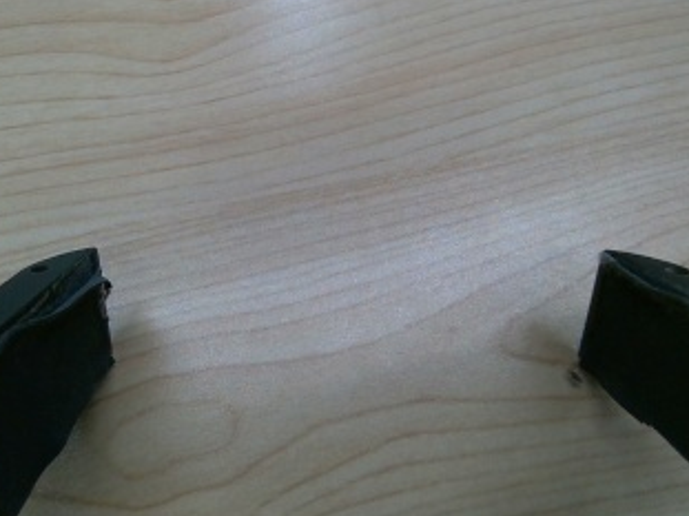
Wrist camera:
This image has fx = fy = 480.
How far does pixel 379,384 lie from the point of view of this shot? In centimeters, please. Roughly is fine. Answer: ~10 centimeters
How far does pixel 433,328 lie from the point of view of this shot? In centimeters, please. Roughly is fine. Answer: ~11 centimeters
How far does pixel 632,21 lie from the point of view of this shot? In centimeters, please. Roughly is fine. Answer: ~15 centimeters
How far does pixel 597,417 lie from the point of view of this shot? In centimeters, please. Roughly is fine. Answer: ~10 centimeters
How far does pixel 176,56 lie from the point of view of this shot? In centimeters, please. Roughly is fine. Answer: ~13 centimeters
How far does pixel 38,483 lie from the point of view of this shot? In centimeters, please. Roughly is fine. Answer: ~8 centimeters
